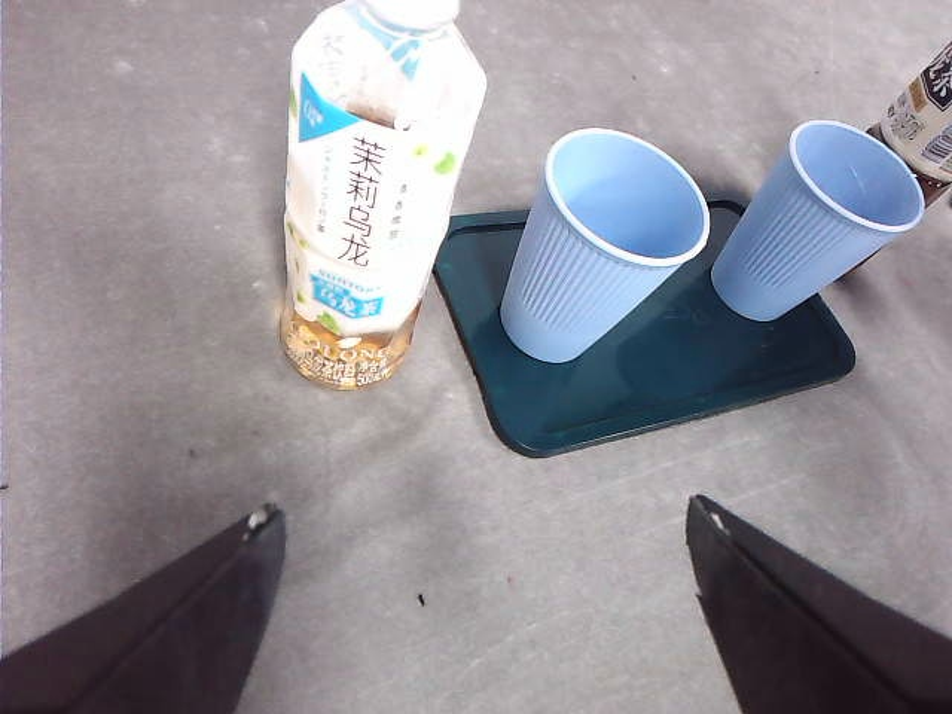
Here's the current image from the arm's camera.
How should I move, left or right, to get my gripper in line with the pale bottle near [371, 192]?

left

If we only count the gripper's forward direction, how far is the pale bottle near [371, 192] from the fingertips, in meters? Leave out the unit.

0.133

